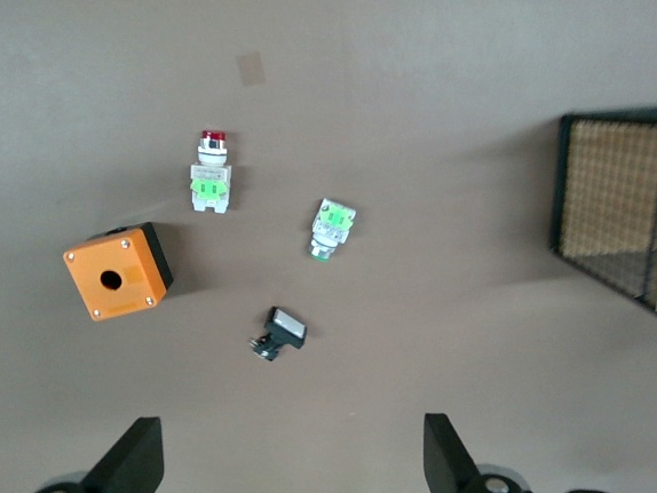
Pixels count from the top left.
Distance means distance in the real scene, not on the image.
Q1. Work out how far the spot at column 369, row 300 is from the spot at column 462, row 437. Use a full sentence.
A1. The spot at column 369, row 300 and the spot at column 462, row 437 are 252 millimetres apart.

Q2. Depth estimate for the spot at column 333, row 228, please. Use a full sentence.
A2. The camera is separated from the spot at column 333, row 228 by 474 millimetres.

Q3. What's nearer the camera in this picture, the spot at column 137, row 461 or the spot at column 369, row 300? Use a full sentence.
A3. The spot at column 137, row 461 and the spot at column 369, row 300 differ in depth, and the closer of them is the spot at column 137, row 461.

